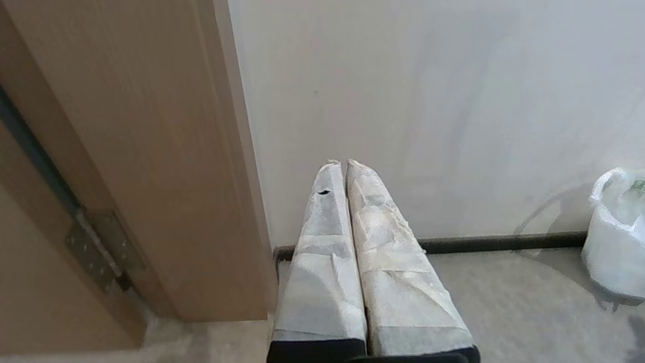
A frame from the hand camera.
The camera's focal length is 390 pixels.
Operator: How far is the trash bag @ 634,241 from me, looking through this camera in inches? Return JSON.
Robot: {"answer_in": 26.8}
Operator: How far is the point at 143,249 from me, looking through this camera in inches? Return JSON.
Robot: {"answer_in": 24.3}
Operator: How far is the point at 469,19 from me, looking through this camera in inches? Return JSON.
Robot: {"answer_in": 21.8}
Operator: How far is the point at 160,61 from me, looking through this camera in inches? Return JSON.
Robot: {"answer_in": 15.9}
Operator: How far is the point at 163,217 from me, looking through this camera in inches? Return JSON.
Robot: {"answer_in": 22.1}
